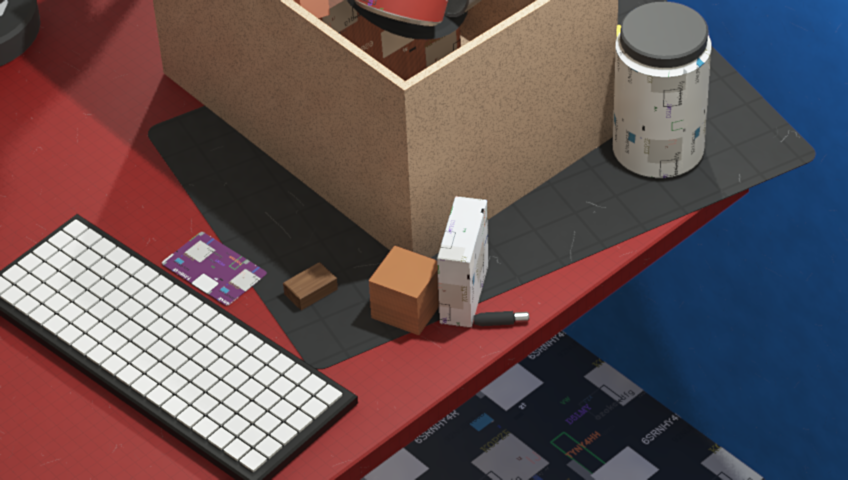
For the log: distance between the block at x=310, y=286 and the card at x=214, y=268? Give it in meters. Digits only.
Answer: 0.10
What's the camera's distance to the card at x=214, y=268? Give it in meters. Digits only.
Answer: 2.20
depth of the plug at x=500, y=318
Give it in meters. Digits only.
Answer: 2.13
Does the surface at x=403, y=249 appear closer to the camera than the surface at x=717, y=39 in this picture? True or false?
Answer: True
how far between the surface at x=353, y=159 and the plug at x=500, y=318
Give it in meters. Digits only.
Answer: 0.20
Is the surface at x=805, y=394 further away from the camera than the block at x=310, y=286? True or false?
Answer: True
